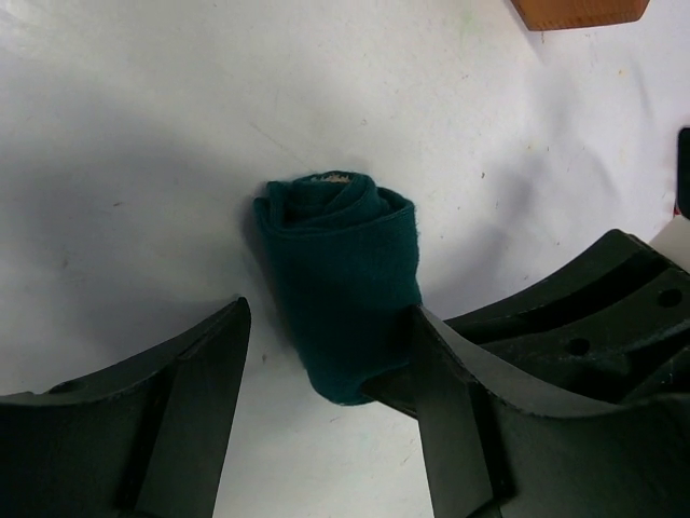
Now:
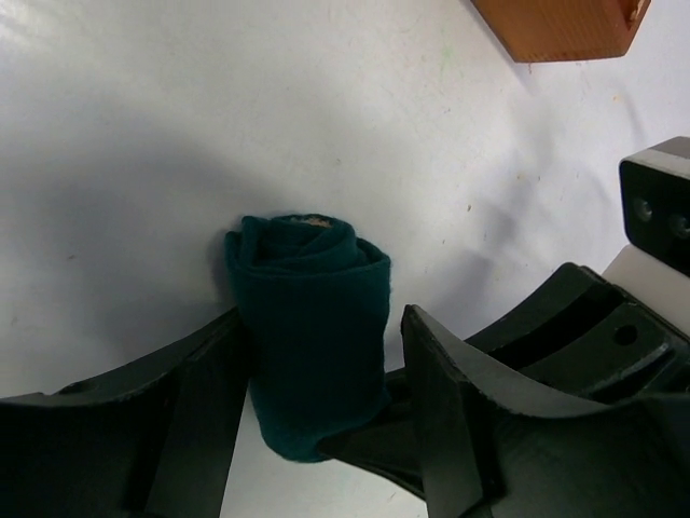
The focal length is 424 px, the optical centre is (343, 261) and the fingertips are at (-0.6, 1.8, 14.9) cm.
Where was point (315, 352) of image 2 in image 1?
[350, 300]
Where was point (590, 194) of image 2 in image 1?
[595, 167]
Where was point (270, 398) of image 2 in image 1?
[314, 347]
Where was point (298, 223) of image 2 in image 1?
[319, 183]
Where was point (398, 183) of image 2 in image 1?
[418, 147]
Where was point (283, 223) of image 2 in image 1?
[304, 184]
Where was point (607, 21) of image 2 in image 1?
out of view
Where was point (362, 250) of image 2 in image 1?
[384, 199]
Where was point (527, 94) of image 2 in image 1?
[540, 63]
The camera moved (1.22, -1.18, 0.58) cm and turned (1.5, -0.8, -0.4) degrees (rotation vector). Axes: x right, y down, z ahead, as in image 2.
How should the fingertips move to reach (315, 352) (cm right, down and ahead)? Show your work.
Same point in image 1: (350, 300)
Lens distortion: small
Corrected for the turn = (350, 300) rotated by (-1.5, 0.8, 0.4) degrees = (356, 311)
Shift in x = 356 - 315 = 41 px
Pixels from centre = 356 - 343 = 13 px
Depth = (focal length * move right - pixels from centre * move ahead) / shift = (424 * 1.22 - 13 * 0.58) / 41 = (517.28 - 7.54) / 41 = 509.74 / 41 = 12.4 cm
Right of the camera = (x - centre x) * depth / focal length = (315 - 343) * 12.4 / 424 = -0.8 cm
Down from the camera = (y - centre y) * depth / focal length = (352 - 261) * 12.4 / 424 = 2.7 cm
Offset = (right, down, depth) - fingertips = (-0.8, 2.7, 12.4) - (-0.6, 1.8, 14.9) = (-0.2, 0.9, -2.5) cm
Between the fingers? maybe
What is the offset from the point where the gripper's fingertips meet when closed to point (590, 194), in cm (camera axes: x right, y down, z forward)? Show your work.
Same point in image 1: (595, 167)
Lens distortion: small, but the point shifts too little to triangulate reliably
Estimated depth: about 29.8 cm
Right of the camera: about 17.6 cm
Down from the camera: about -4.8 cm
Offset = (right, down, depth) - fingertips = (17.6, -4.8, 29.8) - (-0.6, 1.8, 14.9) = (18.2, -6.6, 14.9) cm
Between the fingers? no
